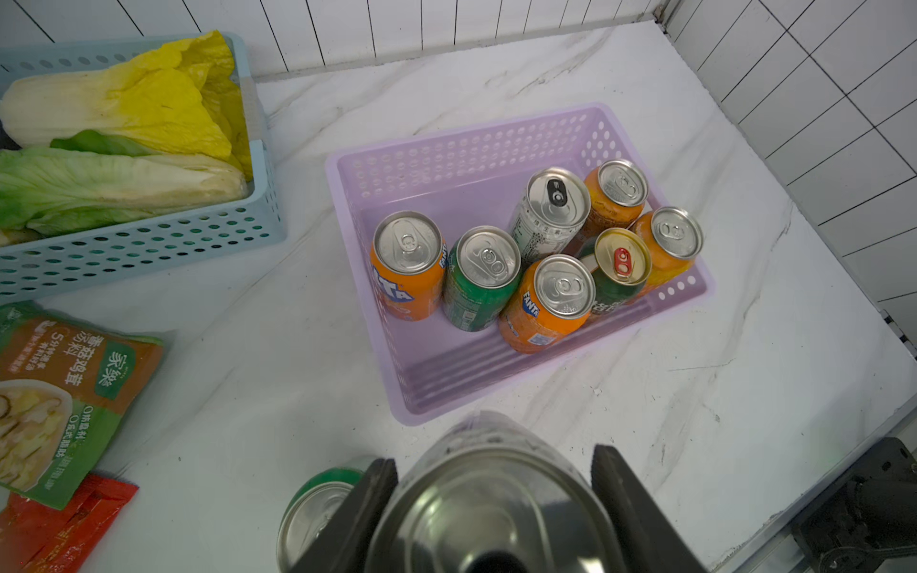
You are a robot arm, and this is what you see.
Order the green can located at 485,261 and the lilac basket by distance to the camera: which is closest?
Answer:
the green can
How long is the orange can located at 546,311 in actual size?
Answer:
about 11 cm
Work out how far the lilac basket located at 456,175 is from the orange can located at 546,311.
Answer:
about 22 cm
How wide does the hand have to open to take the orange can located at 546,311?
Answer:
about 6 cm
